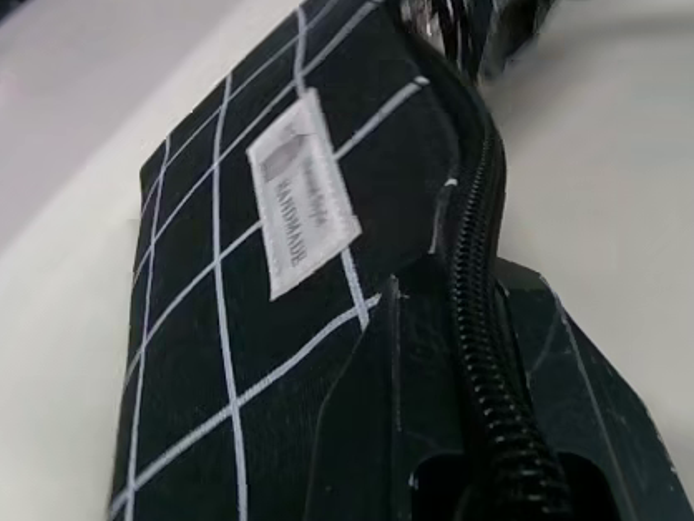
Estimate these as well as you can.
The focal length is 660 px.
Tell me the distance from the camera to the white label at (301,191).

about 15.1 centimetres

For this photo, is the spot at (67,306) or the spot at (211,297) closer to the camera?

the spot at (211,297)

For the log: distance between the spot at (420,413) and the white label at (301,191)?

about 9.3 centimetres

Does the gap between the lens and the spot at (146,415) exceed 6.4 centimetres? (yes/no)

yes

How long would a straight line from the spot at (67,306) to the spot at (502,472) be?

about 21.8 centimetres

